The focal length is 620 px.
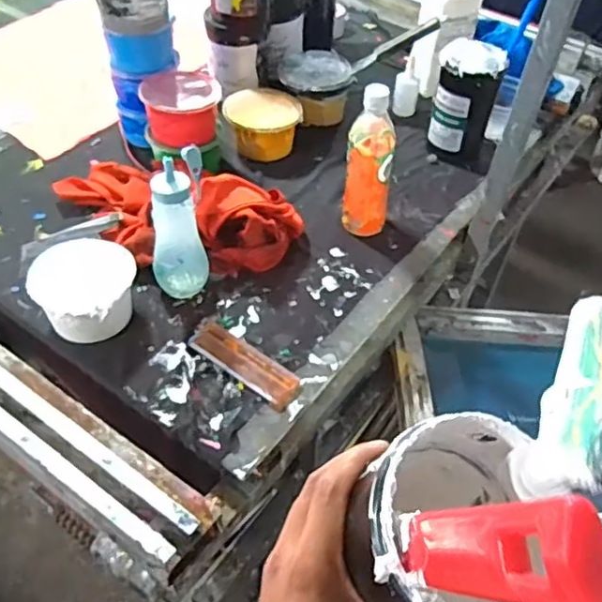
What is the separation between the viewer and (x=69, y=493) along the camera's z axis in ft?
2.008

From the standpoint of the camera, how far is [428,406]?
0.837 meters

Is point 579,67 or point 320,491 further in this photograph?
point 579,67

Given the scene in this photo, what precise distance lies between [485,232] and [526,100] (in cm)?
22.6

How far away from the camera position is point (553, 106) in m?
1.223

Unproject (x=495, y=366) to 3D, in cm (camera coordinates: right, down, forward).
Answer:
(29.6, 9.9, 93.6)

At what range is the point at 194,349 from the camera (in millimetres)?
756

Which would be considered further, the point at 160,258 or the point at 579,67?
the point at 579,67

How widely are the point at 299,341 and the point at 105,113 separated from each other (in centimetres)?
60.4

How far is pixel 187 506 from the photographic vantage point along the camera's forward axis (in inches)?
24.63

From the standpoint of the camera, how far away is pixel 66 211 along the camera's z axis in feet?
3.068

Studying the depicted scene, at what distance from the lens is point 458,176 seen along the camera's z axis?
3.421ft

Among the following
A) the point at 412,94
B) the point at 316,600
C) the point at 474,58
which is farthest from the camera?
the point at 412,94

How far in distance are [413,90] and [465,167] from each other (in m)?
0.188

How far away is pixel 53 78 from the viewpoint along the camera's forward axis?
1190 mm

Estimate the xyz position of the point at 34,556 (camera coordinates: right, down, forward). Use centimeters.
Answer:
(-63.0, 60.4, 146.0)

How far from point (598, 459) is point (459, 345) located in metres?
0.678

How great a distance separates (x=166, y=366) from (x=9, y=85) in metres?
0.753

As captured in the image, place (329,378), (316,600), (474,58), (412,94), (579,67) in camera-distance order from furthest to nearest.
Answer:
(579,67) > (412,94) > (474,58) > (329,378) > (316,600)

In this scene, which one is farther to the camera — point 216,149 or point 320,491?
point 216,149

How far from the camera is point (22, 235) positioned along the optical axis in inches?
34.80

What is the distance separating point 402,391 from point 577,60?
37.73 inches

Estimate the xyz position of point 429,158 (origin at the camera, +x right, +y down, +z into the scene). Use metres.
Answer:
(0.224, -0.246, 1.082)
